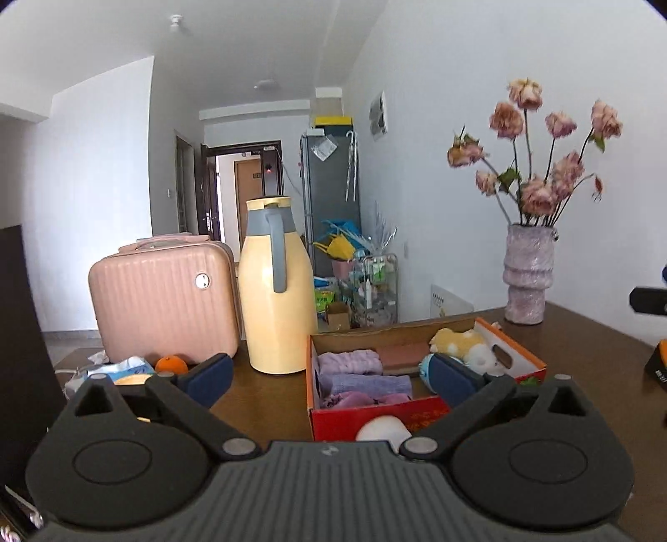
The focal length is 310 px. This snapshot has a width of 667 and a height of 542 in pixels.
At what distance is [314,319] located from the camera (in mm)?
564

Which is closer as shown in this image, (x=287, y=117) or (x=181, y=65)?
(x=181, y=65)

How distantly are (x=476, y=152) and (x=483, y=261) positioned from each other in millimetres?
829

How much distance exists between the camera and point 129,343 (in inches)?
20.32

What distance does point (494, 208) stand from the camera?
1.071m

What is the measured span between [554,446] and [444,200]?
1575mm

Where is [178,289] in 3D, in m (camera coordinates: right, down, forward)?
(-0.279, 0.021, 0.520)

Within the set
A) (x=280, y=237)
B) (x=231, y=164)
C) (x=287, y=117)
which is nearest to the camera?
(x=280, y=237)

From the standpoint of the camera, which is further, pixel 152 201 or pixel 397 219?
pixel 152 201

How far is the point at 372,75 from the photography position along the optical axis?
221.9cm

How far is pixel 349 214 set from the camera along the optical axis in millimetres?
3195

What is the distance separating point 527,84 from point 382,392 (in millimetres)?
634

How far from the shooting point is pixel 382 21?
174.4 centimetres

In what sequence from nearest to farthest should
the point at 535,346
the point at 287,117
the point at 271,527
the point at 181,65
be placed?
the point at 271,527 → the point at 535,346 → the point at 181,65 → the point at 287,117

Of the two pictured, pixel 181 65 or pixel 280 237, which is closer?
pixel 280 237

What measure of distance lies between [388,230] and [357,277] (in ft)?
1.452

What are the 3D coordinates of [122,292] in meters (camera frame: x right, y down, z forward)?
(-0.397, 0.028, 0.494)

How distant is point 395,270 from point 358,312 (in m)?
0.456

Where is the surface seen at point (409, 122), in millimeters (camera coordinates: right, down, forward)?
(480, -967, 1723)

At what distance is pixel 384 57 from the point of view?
1.886 m

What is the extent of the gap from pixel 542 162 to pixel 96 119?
3395 millimetres

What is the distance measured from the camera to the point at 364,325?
236.3cm

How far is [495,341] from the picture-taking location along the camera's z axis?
0.491m
